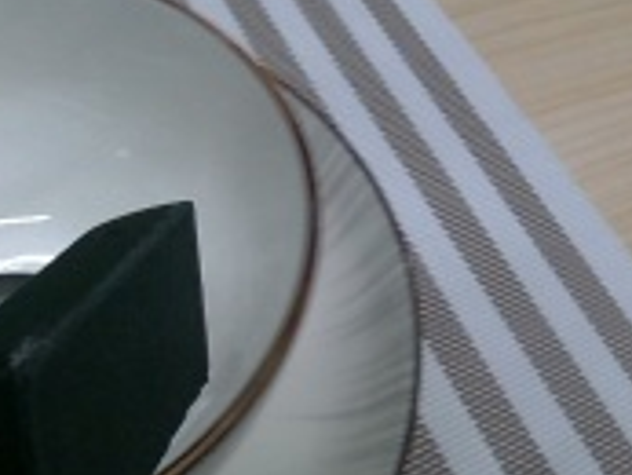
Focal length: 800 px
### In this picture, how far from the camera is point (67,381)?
7.2cm.

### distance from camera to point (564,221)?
23.4cm.

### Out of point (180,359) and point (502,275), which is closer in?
Point (180,359).

